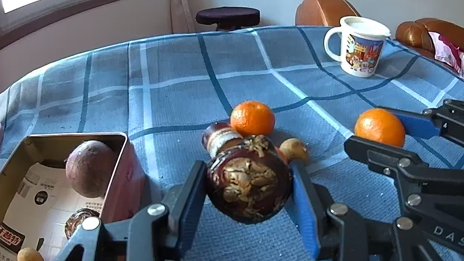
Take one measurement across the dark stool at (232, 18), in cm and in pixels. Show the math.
Physical size: about 58.2 cm
Opposite edges: (195, 18), (260, 18)
Apparent size = 260 - 195 = 65 px
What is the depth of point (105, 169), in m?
0.15
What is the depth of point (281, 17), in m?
2.31
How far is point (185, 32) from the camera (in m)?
2.25
